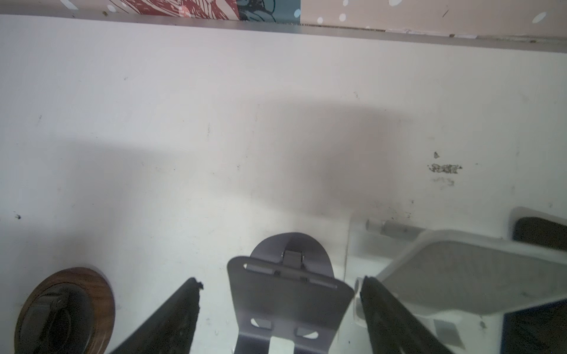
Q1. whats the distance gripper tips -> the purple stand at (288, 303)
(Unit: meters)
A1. 0.013

